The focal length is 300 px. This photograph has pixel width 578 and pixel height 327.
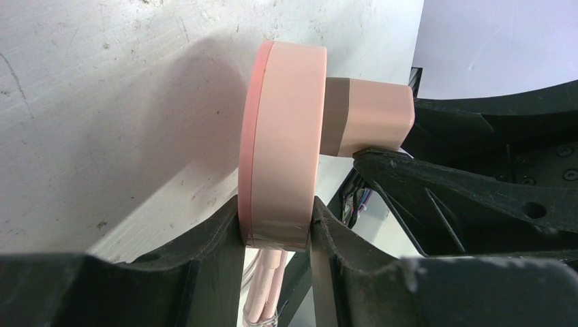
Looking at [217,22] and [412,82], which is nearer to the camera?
[217,22]

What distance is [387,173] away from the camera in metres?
0.152

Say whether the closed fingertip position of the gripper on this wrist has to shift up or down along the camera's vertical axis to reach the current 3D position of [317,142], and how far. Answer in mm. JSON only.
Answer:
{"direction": "up", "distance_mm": 26}

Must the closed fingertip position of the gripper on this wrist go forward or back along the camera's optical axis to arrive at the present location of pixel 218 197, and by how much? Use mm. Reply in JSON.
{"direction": "forward", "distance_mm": 47}

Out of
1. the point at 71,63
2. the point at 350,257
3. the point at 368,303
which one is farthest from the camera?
the point at 71,63

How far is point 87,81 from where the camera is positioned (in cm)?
10.8

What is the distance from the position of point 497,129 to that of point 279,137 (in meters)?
0.137

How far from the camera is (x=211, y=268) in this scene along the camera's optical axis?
0.081 metres

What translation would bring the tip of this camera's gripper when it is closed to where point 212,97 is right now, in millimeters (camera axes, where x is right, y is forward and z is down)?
(-36, 13, -56)

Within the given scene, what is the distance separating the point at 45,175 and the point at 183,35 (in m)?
0.080

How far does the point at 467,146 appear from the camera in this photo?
7.03 inches

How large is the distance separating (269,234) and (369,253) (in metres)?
0.051

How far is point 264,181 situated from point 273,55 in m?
0.048

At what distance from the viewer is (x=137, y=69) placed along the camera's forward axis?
122mm

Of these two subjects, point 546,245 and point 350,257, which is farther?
point 546,245

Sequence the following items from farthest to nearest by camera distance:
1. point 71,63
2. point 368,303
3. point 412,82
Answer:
point 412,82 → point 71,63 → point 368,303

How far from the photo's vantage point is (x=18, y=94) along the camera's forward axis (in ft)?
0.303

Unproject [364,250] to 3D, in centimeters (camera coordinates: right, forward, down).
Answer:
(2.1, 7.9, 2.2)

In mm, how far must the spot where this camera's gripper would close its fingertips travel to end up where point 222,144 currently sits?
57

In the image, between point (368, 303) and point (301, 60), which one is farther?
point (301, 60)

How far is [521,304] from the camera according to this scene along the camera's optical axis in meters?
0.030

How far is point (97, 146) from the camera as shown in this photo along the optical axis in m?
0.118

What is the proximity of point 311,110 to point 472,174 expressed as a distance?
93 mm

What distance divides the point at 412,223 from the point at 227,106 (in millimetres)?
130

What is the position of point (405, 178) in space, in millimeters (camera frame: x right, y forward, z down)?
(61, 151, 6)

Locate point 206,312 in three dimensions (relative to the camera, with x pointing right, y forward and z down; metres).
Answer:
(-0.021, 0.077, 0.038)

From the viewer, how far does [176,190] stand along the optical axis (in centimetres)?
16.3
